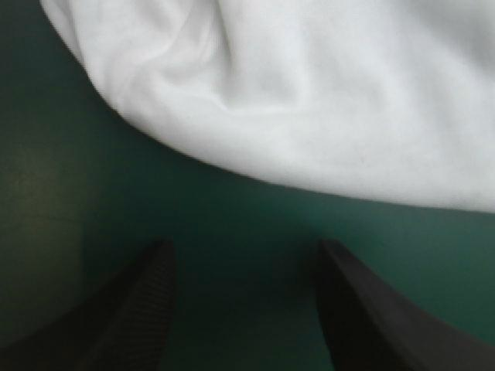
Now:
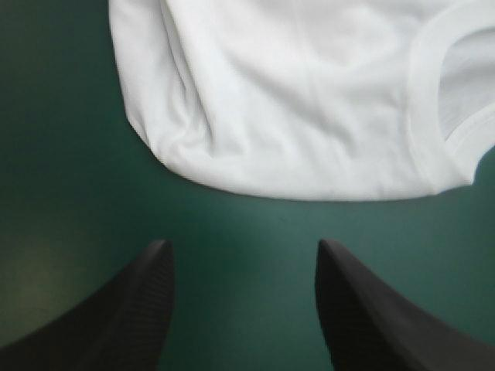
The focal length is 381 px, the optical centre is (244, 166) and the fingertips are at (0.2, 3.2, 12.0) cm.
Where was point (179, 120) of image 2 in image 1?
[160, 17]
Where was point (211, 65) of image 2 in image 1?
out of view
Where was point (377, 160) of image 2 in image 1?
out of view
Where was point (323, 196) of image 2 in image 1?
[455, 202]
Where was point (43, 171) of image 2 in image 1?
out of view
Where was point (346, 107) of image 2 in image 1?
out of view
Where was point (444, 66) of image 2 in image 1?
out of view
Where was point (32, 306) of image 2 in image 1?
out of view
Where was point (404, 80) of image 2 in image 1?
out of view
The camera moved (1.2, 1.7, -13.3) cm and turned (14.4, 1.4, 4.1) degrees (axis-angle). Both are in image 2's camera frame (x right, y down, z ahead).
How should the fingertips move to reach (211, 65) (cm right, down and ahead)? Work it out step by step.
Match in image 1: out of view, so can't triangulate
Depth ≈ 24.4 cm
Right of the camera = (x − centre x) × depth / focal length = (211 − 244) × 24.4 / 381 = -2.1 cm
Down from the camera = (y − centre y) × depth / focal length = (65 − 166) × 24.4 / 381 = -6.5 cm
From the fingertips = (right, down, depth) − fingertips = (-2.1, -6.5, 24.4) − (0.2, 3.2, 12.0) = (-2.3, -9.7, 12.4) cm
If I closed now, would that point be between the fingertips? no
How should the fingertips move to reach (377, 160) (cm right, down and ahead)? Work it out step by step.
Match in image 1: out of view, so can't triangulate
Depth ≈ 24.9 cm
Right of the camera = (x − centre x) × depth / focal length = (377 − 244) × 24.9 / 381 = 8.7 cm
Down from the camera = (y − centre y) × depth / focal length = (160 − 166) × 24.9 / 381 = -0.4 cm
From the fingertips = (right, down, depth) − fingertips = (8.7, -0.4, 24.9) − (0.2, 3.2, 12.0) = (8.5, -3.6, 12.9) cm
If I closed now, would that point be between the fingertips? no
